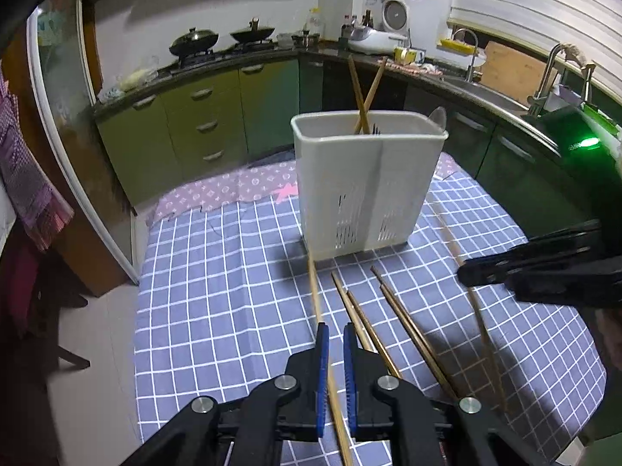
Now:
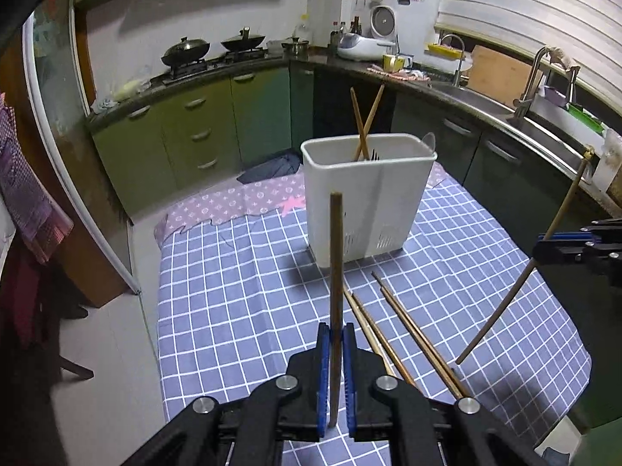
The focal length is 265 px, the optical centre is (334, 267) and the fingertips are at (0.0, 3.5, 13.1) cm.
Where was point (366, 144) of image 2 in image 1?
[366, 121]
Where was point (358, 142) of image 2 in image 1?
[357, 118]
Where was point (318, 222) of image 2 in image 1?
[310, 207]
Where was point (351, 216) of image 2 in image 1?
[348, 201]
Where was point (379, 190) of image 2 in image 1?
[380, 171]
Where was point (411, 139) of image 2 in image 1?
[417, 117]
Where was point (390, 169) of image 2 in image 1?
[391, 146]
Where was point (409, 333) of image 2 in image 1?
[410, 339]
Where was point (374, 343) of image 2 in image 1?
[369, 349]
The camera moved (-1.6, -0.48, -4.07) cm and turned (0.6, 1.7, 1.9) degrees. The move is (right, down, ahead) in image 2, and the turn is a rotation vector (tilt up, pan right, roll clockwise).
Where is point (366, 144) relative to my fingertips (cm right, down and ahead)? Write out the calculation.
In image 1: (366, 121)
Lens distortion: too large to triangulate
Depth ≈ 27.7 cm
Right of the camera ≈ 3.7 cm
Down from the camera ≈ -14.0 cm
From the fingertips = (right, down, depth) − fingertips = (3.7, -14.0, 27.7) − (0.0, 3.5, 13.1) = (3.7, -17.5, 14.6) cm
Between the fingers? no
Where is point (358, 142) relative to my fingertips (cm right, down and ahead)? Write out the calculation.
In image 1: (357, 118)
Lens distortion: too large to triangulate
Depth ≈ 28.1 cm
Right of the camera ≈ 2.8 cm
Down from the camera ≈ -14.4 cm
From the fingertips = (right, down, depth) − fingertips = (2.8, -14.4, 28.1) − (0.0, 3.5, 13.1) = (2.8, -17.9, 15.0) cm
Between the fingers? no
